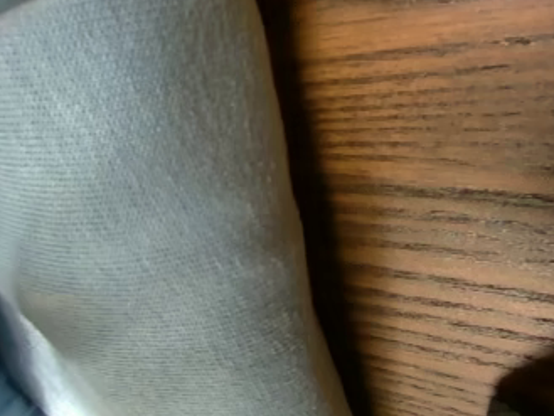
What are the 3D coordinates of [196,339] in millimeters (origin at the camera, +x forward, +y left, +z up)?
(94, 14, -23)

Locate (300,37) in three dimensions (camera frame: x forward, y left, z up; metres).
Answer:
(0.086, -0.003, 0.026)

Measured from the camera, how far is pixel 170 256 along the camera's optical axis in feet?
0.287

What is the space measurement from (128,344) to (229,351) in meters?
0.019

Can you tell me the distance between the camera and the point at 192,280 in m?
0.089

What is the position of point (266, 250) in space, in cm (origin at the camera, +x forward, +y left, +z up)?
(8.8, 0.2, -0.7)

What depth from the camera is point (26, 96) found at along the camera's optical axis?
0.082 meters

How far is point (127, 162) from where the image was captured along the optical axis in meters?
0.082

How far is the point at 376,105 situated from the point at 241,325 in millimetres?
42

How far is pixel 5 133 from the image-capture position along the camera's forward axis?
8.7 cm

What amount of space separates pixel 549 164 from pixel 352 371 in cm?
5.8

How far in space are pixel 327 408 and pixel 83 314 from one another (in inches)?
1.94

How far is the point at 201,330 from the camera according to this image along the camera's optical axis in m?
0.093

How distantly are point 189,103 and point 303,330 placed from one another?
4.5 cm

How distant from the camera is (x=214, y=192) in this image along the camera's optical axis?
8.4 cm

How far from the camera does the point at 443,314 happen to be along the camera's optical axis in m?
0.097

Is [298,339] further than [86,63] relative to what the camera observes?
Yes

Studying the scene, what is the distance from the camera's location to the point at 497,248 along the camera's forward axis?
0.283 feet

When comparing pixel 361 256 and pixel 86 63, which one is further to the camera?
pixel 361 256

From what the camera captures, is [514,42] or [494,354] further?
[494,354]

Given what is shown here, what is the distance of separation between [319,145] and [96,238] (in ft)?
0.132
